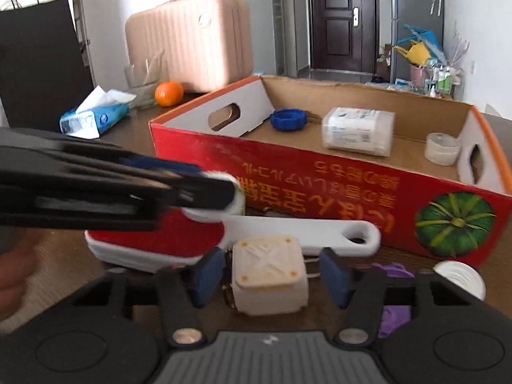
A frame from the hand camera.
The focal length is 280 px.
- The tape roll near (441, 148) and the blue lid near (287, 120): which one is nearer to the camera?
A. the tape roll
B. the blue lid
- A.
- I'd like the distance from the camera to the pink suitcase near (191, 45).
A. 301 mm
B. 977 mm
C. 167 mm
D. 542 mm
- D.
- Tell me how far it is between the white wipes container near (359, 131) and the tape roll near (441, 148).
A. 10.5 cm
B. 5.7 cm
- A.
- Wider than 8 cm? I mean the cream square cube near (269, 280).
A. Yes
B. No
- B.
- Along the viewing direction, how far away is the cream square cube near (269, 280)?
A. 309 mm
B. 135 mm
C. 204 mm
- B.
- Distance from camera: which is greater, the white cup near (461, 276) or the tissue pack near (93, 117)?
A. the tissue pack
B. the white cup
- A.
